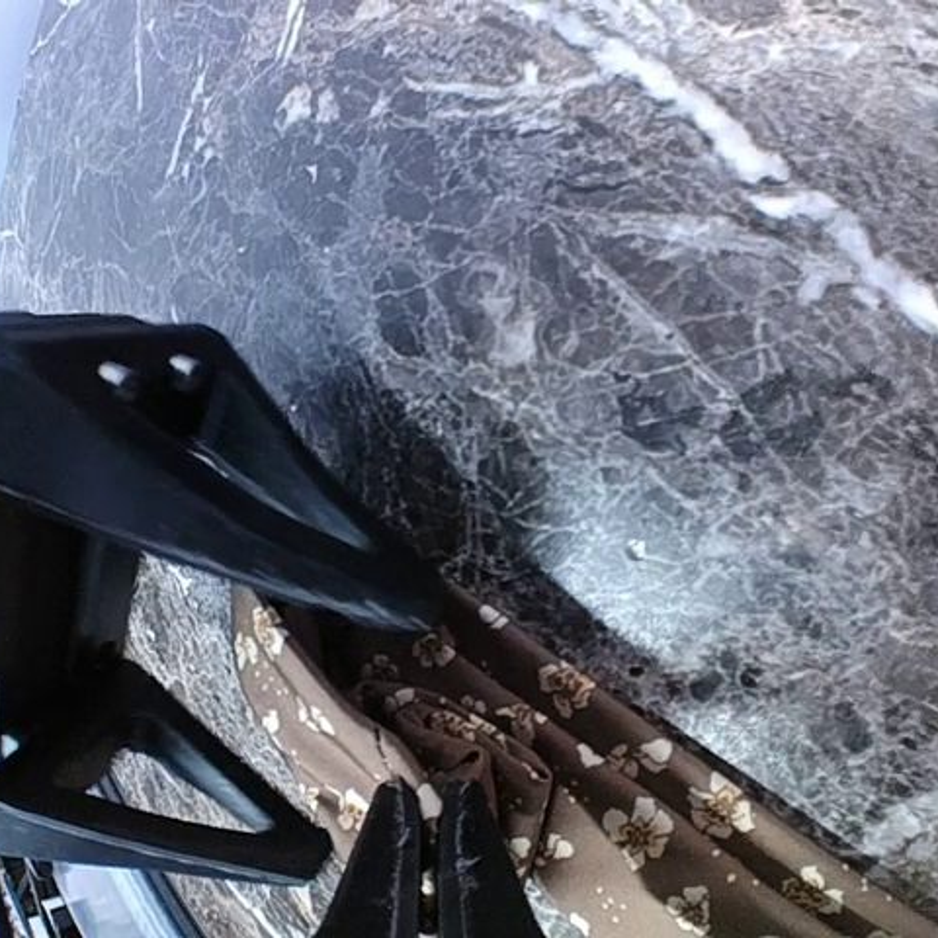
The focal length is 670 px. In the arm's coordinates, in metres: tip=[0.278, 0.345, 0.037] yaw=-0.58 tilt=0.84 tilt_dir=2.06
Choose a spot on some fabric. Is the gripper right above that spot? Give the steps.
Fabric: at (645, 845)
Where the gripper would land: (531, 750)
Gap right in the picture ≈ 0.029 m
Gap up in the picture ≈ -0.005 m
Picture right, in the arm's axes = (cos(yaw), sin(yaw)) = (cos(-0.58), sin(-0.58)) = (0.836, -0.548)
Picture up, in the arm's axes = (-sin(yaw), cos(yaw)) = (0.548, 0.836)
Move = gap right × picture right + gap up × picture up = 0.029 × (0.836, -0.548) + (-0.005) × (0.548, 0.836) = (0.022, -0.020) m
Target = tip + move = (0.278, 0.345) + (0.022, -0.020) = (0.300, 0.325) m
Length of the move = √(0.022² + (-0.020)²) = 0.030 m
Lined up (within 0.02 m)? 0.030 ≥ 0.02, so no
